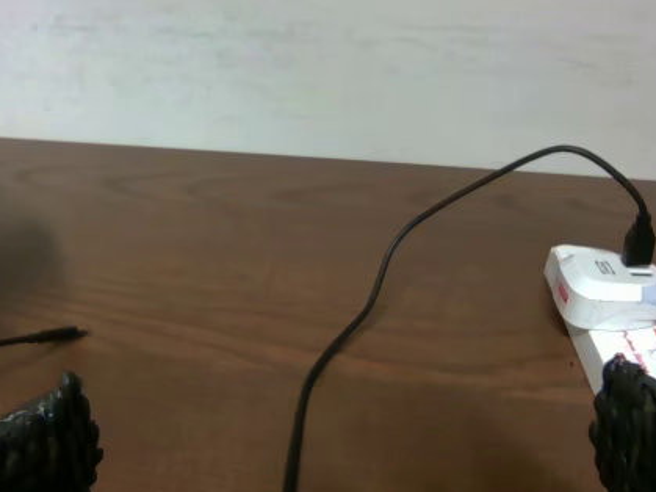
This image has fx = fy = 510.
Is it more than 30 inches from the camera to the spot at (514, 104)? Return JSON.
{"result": false}

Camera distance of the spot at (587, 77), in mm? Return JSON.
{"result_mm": 531}

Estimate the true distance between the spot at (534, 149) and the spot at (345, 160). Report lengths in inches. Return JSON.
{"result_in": 8.7}

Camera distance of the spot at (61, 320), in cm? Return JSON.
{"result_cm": 36.6}

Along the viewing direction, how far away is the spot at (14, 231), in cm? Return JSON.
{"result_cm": 47.3}

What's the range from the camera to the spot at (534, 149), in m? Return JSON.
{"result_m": 0.580}

